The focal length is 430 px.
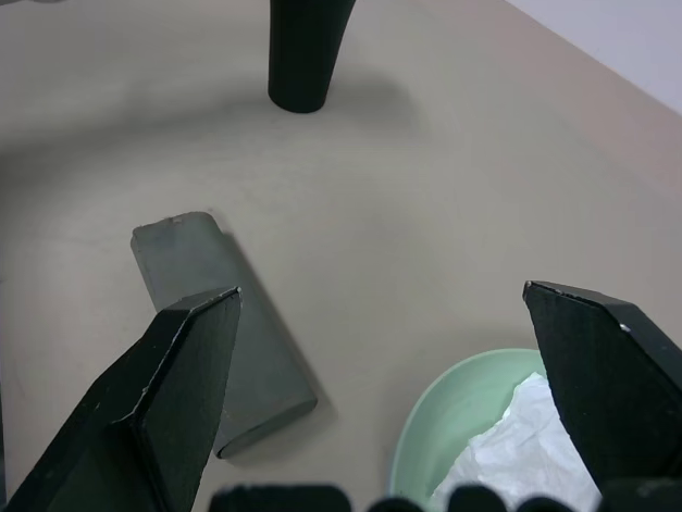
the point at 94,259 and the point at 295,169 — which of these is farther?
the point at 295,169

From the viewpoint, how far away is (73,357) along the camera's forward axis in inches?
9.72

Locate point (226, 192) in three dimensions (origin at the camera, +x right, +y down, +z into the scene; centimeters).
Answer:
(-9.2, -5.1, 34.0)

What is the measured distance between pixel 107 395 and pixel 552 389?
85mm

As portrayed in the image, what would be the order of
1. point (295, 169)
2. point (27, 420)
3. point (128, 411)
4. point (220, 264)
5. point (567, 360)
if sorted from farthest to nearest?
point (295, 169) → point (220, 264) → point (27, 420) → point (567, 360) → point (128, 411)

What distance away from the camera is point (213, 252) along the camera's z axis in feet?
0.943

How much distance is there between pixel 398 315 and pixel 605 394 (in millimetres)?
224

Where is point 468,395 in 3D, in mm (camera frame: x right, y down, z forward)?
(78, 85, 262)

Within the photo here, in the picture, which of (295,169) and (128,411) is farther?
(295,169)

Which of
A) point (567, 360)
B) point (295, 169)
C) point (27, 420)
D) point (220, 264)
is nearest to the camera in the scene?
point (567, 360)

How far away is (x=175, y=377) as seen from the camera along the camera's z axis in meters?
0.067

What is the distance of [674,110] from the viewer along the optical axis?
0.590m

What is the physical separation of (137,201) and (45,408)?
0.512 feet

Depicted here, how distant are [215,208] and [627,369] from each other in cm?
30.1

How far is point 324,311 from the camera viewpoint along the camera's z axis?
0.942ft

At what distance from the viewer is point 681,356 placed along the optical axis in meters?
0.066

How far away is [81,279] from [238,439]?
15.3 centimetres

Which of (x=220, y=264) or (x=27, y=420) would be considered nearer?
(x=27, y=420)

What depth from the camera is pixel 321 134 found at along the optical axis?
40.8 cm

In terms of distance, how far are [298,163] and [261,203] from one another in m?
0.062

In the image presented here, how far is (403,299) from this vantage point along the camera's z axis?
30.8 centimetres

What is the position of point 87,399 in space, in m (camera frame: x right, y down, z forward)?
(-0.037, 0.021, 0.061)

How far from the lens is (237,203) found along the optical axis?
0.334 meters
